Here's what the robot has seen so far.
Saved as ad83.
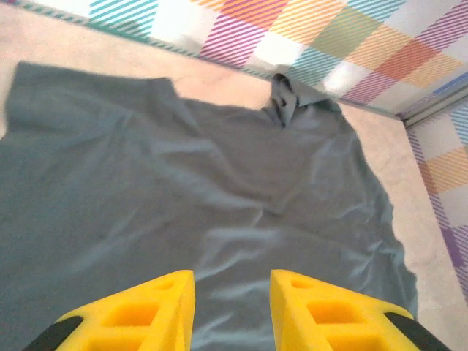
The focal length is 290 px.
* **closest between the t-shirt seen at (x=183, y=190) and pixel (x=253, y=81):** t-shirt seen at (x=183, y=190)
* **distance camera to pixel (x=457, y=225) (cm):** 66.2
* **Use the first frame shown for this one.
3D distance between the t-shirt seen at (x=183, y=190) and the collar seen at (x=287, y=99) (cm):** 27.4
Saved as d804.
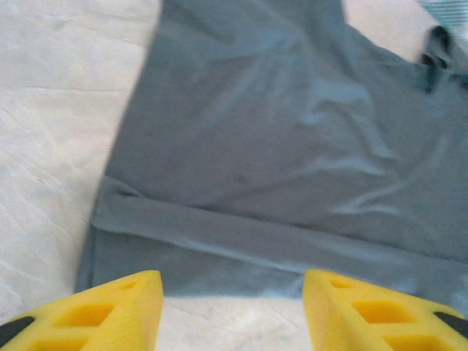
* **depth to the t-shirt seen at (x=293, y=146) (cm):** 30.7
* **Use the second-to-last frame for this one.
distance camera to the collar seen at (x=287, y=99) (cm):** 52.5
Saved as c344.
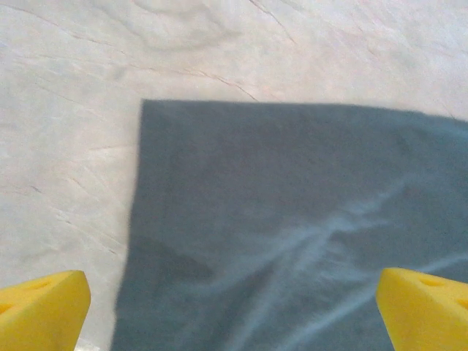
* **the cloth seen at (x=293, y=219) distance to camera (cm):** 20.1
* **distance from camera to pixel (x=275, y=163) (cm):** 20.0
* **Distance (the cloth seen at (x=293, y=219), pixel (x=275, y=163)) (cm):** 4.1
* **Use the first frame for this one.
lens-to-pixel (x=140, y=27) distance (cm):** 43.8
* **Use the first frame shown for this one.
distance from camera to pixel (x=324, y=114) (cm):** 57.9
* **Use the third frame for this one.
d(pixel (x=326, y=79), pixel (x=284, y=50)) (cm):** 3.7
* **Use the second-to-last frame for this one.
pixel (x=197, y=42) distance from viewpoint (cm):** 25.9
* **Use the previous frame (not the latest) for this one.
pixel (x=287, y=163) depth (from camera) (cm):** 30.1
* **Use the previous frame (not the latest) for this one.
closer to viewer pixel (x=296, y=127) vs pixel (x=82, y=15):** pixel (x=82, y=15)
